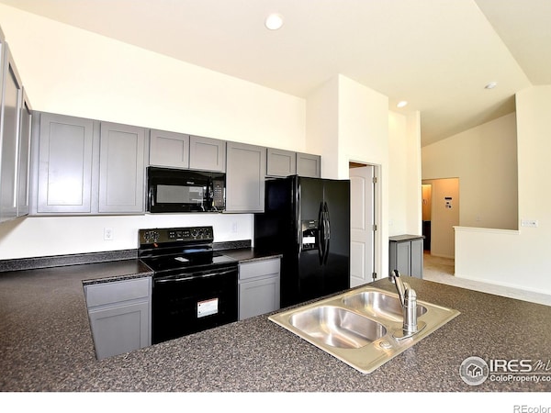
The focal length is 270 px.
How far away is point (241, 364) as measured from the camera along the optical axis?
0.89 meters

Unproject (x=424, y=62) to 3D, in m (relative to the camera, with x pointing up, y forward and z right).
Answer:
(1.78, 3.35, 1.85)

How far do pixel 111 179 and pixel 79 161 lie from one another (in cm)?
25

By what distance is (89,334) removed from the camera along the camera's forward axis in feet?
3.62

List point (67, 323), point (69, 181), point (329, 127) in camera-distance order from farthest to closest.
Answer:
point (329, 127) → point (69, 181) → point (67, 323)

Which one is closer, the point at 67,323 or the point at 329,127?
the point at 67,323

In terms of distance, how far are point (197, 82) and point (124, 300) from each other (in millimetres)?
2356

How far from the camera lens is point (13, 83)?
1345mm

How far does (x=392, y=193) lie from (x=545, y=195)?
2.27m

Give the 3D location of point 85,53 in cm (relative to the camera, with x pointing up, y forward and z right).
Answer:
(137, 246, -170)

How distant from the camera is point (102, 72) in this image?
2538 mm

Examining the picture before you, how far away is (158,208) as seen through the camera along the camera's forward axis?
2.44 metres

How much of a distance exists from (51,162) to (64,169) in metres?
0.09

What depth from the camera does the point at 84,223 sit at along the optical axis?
243 cm

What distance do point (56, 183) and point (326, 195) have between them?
7.82ft

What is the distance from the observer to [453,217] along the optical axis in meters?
7.27

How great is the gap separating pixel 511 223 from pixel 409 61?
15.0 feet

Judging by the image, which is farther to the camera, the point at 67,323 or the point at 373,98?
the point at 373,98

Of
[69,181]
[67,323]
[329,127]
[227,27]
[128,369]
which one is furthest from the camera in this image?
[329,127]

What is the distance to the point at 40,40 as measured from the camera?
2.29 m

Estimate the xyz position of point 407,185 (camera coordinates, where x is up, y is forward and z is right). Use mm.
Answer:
(394, 5159, 2514)

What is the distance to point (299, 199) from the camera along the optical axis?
275 cm
